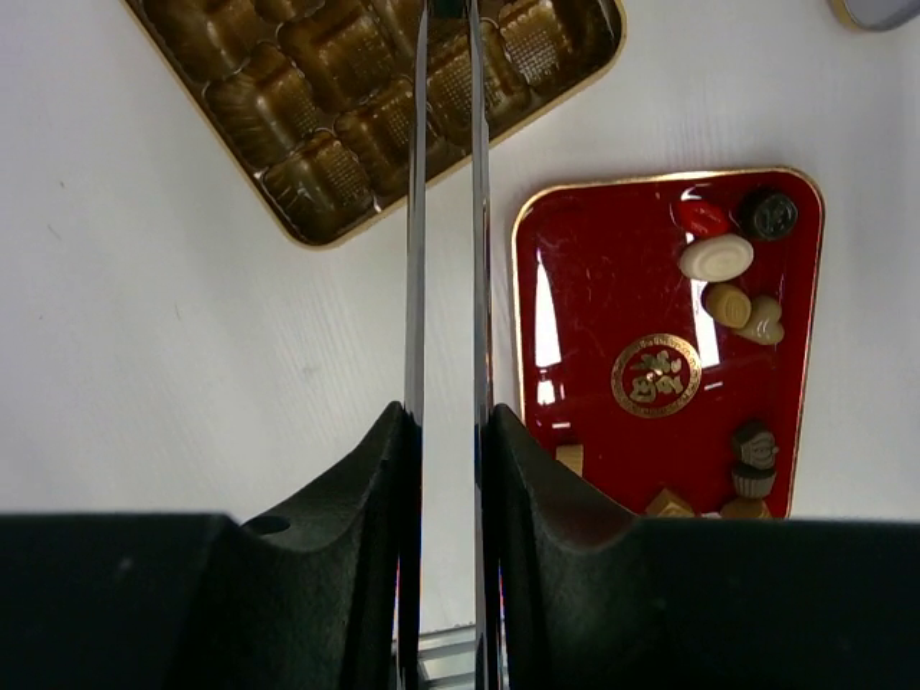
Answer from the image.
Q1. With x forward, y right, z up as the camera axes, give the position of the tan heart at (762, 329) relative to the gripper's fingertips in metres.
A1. (0.174, 0.177, 0.029)

